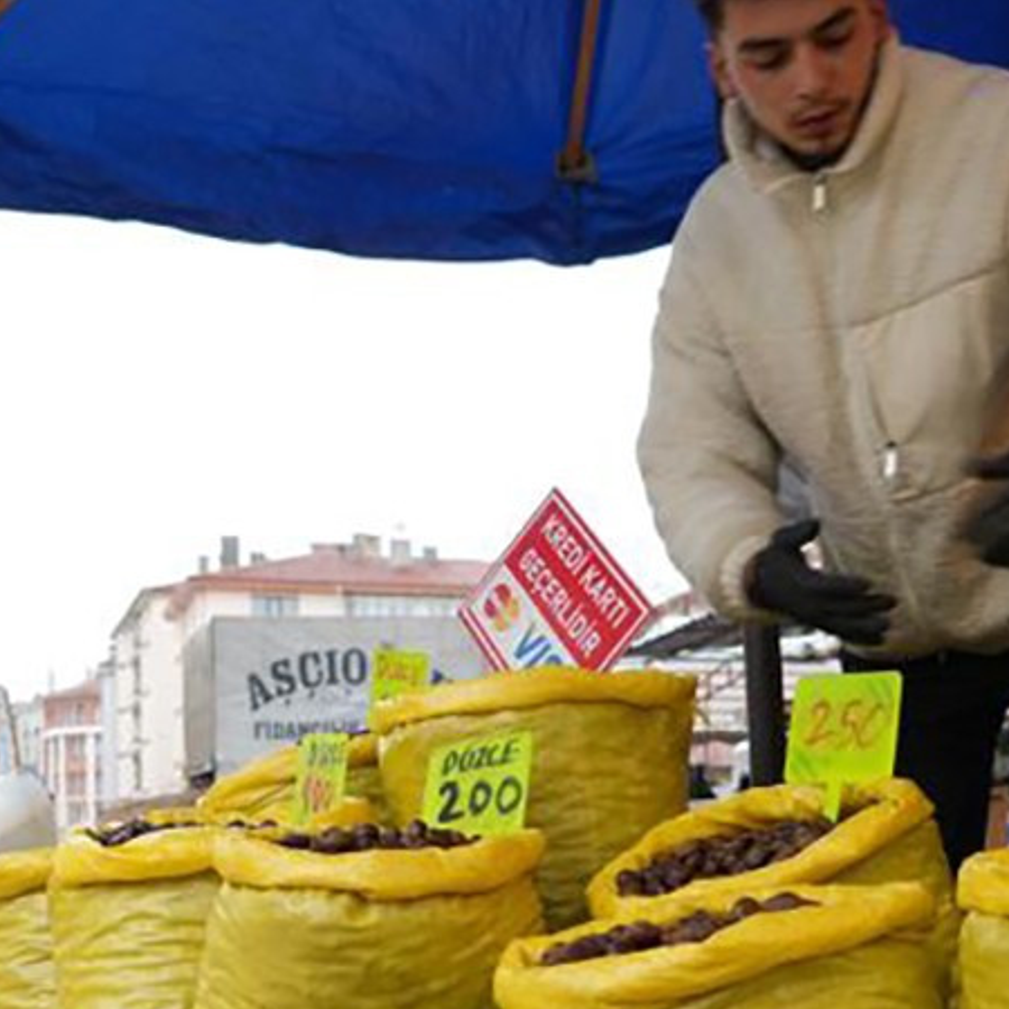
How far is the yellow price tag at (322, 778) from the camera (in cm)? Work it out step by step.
Edge pixels: (318, 732), (314, 823)
True size ≈ 14.2 cm
Size in the image = √((318 - 314)² + (823 - 732)²) = 91 px
Focal length ≈ 1910 px
Depth = focal length · true size / size in the image = 1910 · 14.2 / 91 = 298.0 cm
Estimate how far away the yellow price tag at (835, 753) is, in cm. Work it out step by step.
Edge pixels: (832, 673), (832, 817)
True size ≈ 20.0 cm
Size in the image = 817 - 673 = 144 px
Depth = focal length · true size / size in the image = 1910 · 20.0 / 144 = 265.3 cm
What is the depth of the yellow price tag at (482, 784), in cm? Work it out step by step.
Edge pixels: (425, 784), (530, 784)
True size ≈ 15.1 cm
Size in the image = 530 - 425 = 105 px
Depth = focal length · true size / size in the image = 1910 · 15.1 / 105 = 274.7 cm
